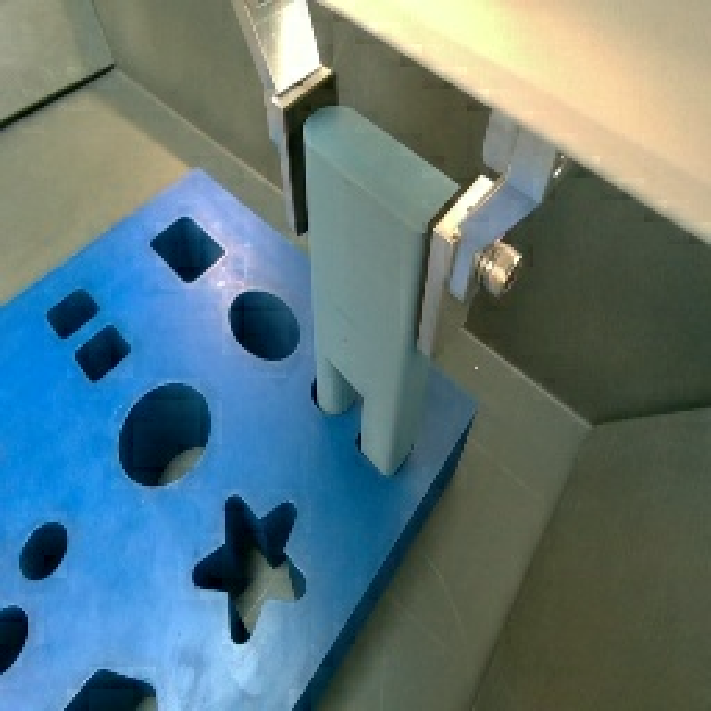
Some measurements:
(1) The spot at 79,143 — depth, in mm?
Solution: 401
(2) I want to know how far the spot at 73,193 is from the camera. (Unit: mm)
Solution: 367
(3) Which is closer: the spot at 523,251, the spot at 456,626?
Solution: spot at 456,626
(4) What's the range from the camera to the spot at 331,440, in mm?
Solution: 208
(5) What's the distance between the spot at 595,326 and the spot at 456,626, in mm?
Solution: 148
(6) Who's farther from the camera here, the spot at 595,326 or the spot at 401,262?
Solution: spot at 595,326
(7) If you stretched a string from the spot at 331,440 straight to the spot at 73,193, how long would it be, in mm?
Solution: 308
